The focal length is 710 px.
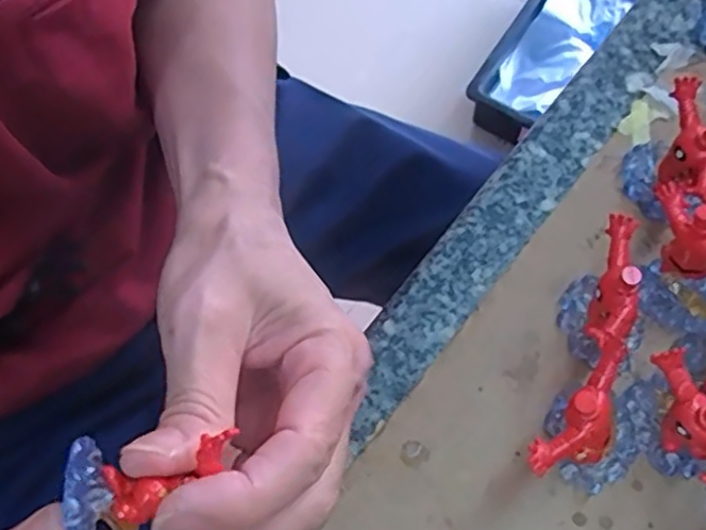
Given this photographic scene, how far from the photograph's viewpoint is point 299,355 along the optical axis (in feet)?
0.678

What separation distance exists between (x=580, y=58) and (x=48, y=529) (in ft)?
3.743

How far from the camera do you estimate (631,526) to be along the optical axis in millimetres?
253

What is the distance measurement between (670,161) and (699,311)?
0.061 meters

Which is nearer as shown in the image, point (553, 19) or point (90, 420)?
point (90, 420)

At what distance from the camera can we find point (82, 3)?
0.786 ft

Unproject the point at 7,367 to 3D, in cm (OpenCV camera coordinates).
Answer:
(-17.2, 5.1, 35.2)

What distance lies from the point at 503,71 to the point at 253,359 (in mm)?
1031

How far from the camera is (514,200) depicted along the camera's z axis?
311 millimetres

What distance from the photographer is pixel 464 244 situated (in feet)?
0.990

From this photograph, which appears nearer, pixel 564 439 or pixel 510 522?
pixel 564 439

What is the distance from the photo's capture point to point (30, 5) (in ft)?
0.734

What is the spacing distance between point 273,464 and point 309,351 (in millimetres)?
38

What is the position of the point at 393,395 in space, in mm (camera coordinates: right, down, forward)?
(16, 51, 278)

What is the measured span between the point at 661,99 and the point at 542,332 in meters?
0.131

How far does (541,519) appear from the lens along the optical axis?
254 millimetres

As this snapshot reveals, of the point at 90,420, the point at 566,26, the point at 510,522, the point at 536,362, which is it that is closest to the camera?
the point at 510,522

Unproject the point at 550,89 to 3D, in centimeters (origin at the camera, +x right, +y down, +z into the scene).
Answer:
(31.8, -28.2, 114.0)

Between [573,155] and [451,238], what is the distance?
0.233ft

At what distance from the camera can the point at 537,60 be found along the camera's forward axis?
1164 millimetres

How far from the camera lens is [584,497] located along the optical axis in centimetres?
25.5

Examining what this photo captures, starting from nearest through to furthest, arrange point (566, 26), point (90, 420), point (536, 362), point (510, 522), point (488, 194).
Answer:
1. point (510, 522)
2. point (536, 362)
3. point (488, 194)
4. point (90, 420)
5. point (566, 26)

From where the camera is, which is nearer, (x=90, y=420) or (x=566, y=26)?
(x=90, y=420)
